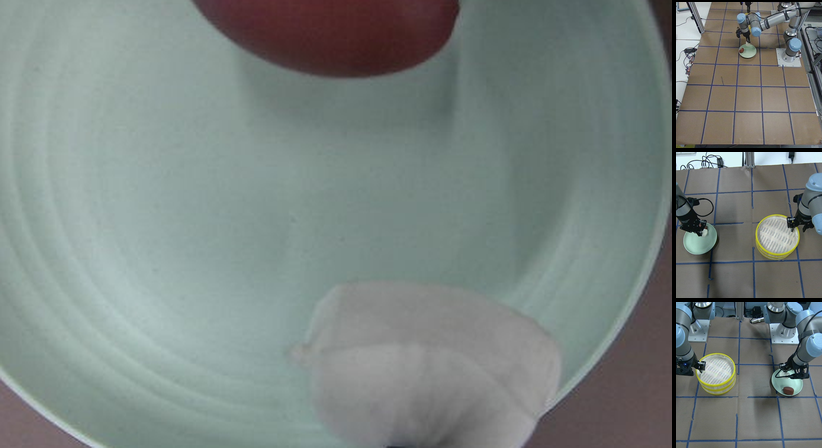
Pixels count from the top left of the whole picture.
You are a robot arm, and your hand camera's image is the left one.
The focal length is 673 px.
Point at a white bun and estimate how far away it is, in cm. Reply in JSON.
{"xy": [428, 388], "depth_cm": 15.5}
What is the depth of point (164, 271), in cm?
20.7
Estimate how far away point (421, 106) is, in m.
0.188
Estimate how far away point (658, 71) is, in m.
0.164
